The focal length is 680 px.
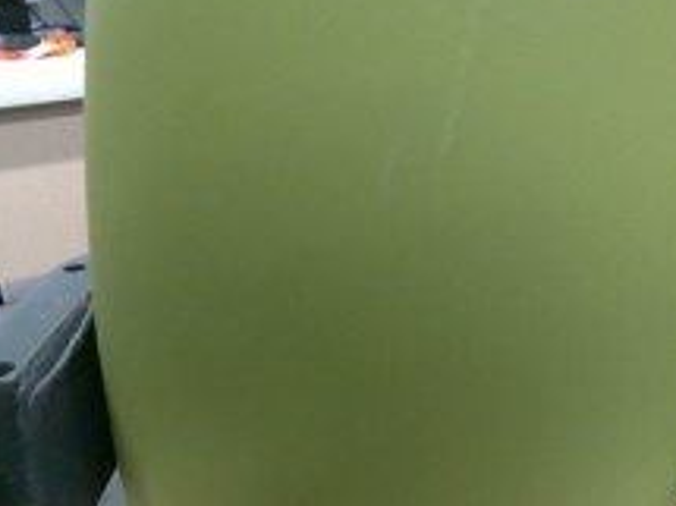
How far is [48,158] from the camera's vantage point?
1.310 m

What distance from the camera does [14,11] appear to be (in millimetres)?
1550

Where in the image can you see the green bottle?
[416, 237]

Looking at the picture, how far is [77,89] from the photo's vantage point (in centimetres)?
126.5

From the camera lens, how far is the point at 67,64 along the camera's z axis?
1.281m
